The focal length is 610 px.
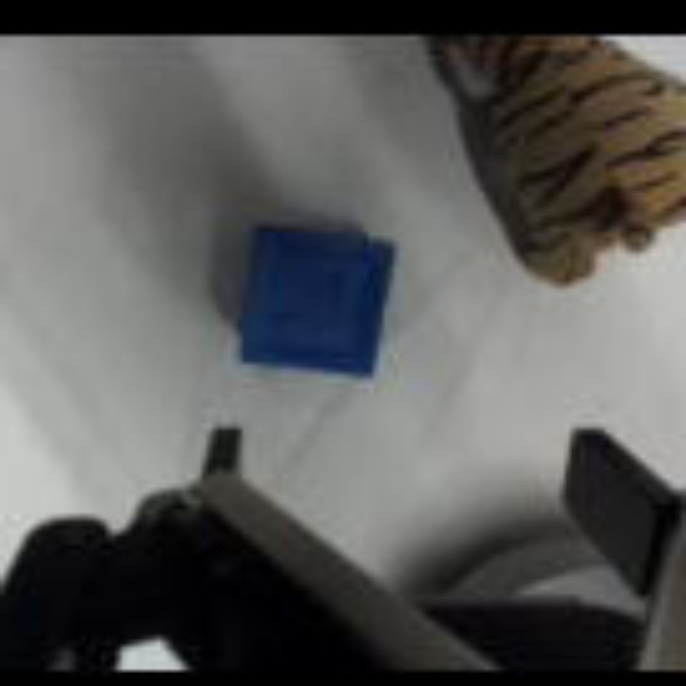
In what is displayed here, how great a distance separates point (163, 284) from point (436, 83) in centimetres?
15.5

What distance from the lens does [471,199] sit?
0.297 metres

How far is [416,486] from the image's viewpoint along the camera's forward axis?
0.319m

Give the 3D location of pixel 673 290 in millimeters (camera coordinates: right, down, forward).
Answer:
(162, -26, 320)

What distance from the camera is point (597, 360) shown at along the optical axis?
1.054 ft

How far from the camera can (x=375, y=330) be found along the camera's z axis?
0.253m

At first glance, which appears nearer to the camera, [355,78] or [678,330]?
[355,78]

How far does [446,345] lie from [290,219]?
0.323 feet

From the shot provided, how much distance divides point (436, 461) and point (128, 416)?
0.157m

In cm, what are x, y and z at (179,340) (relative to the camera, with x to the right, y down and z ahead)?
(-7.9, -0.1, 28.7)

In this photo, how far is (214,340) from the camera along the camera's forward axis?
0.289 m

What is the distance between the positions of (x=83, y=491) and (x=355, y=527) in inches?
5.53

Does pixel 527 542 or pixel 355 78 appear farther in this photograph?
pixel 527 542

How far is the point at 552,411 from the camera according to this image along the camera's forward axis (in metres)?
0.323

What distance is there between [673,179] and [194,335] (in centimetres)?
20.4

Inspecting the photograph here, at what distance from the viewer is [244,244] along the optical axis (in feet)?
0.932

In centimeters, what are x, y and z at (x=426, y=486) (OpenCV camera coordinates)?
(4.2, 7.5, 32.0)

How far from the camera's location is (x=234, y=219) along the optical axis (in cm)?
28.1

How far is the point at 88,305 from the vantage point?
0.909ft

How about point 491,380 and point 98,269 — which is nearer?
point 98,269
